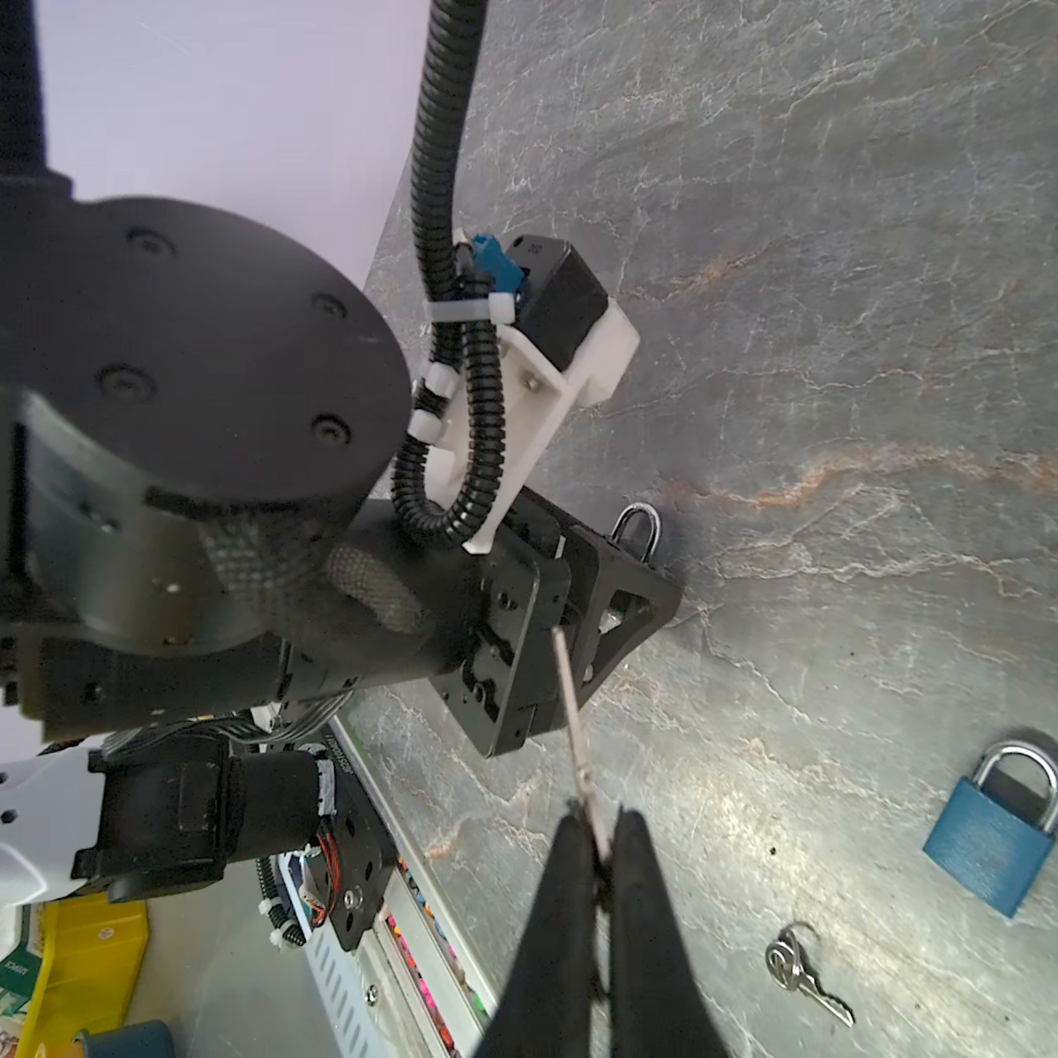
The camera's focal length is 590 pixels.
Input: Determine whether the thin silver key or the blue padlock is closer to the camera.
[A] the blue padlock
[B] the thin silver key
Output: [A] the blue padlock
Input: Give the 3D distance separating the thin silver key at (789, 967) and the blue padlock at (988, 846).
[A] 3.2 inches
[B] 5.8 inches
Output: [A] 3.2 inches
Input: How long is the blue padlock, as best you can tell?
[A] 3.4 inches
[B] 1.7 inches
Output: [B] 1.7 inches
